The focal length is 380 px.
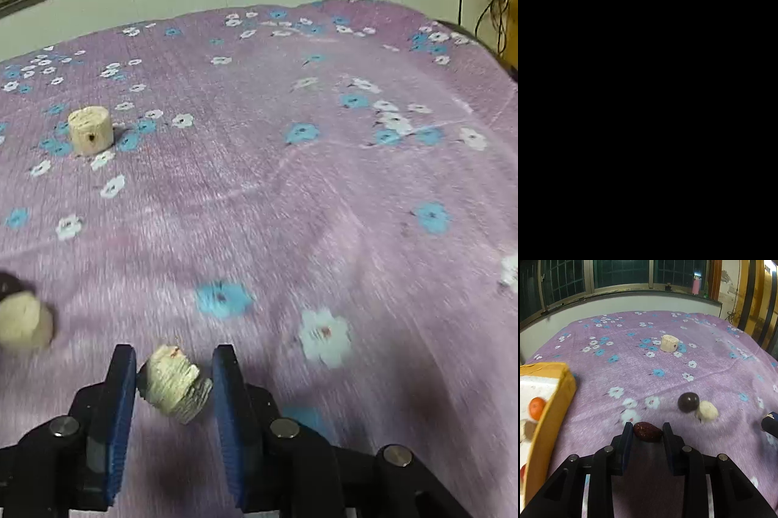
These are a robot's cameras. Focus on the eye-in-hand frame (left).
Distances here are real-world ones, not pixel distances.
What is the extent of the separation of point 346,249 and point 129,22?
119.7 cm

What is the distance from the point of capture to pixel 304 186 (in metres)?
0.19

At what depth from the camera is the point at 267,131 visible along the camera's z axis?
0.785ft

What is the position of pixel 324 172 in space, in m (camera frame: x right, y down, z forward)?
(0.036, -0.045, 0.194)

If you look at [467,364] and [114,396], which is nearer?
[114,396]

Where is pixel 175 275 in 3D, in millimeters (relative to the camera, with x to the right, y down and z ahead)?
(-38, 8, 168)

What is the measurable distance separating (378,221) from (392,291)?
3.9 cm

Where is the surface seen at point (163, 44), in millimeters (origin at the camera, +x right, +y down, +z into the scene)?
(-104, -267, 403)

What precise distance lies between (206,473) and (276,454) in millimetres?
55

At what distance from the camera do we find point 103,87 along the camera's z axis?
33.4cm

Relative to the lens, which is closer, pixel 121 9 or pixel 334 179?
pixel 334 179

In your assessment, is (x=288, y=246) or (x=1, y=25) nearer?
(x=288, y=246)

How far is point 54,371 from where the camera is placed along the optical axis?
0.14m

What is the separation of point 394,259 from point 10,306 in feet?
0.57

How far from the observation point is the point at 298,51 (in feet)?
1.09

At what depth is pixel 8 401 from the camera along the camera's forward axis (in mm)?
126

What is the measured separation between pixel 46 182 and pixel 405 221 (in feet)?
0.74

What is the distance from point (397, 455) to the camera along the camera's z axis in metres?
0.07

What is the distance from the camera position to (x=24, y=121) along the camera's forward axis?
31.0 cm

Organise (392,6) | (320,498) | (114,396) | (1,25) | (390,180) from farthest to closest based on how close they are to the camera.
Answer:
(1,25), (392,6), (390,180), (114,396), (320,498)

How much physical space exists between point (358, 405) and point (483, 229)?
115 mm

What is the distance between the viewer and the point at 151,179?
0.711ft

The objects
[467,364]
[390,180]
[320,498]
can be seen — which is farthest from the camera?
[390,180]
